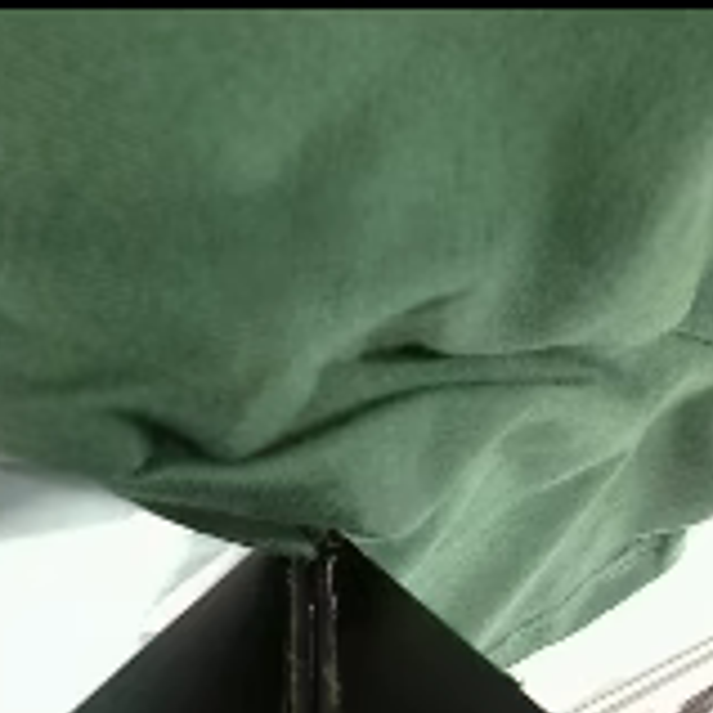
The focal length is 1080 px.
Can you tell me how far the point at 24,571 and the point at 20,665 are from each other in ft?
0.082

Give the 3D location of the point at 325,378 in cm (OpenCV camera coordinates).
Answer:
(-0.4, 0.3, 15.0)

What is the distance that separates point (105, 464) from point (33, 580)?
0.028m

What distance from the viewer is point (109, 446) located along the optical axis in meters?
0.132

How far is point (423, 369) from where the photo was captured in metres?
0.163

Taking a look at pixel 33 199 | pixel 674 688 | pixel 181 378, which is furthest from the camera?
pixel 674 688

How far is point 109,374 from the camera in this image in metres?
0.126

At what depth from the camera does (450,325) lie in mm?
159

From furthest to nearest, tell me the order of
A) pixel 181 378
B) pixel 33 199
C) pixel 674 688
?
1. pixel 674 688
2. pixel 181 378
3. pixel 33 199

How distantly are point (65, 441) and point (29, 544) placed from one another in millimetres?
21

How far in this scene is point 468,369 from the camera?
17.0 cm

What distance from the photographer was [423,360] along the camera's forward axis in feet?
0.536

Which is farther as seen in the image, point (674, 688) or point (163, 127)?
point (674, 688)

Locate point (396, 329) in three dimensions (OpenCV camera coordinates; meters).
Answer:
(0.006, -0.004, 0.153)

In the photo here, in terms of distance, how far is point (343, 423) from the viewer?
153 mm

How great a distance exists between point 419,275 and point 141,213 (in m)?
0.045

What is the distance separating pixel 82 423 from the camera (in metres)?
0.129

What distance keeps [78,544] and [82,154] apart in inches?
2.58

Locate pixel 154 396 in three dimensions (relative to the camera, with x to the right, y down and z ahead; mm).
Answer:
(-25, 5, 131)

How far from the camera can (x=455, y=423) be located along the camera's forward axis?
0.562 ft

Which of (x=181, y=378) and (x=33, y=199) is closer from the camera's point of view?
(x=33, y=199)

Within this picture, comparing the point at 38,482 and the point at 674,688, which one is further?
the point at 674,688
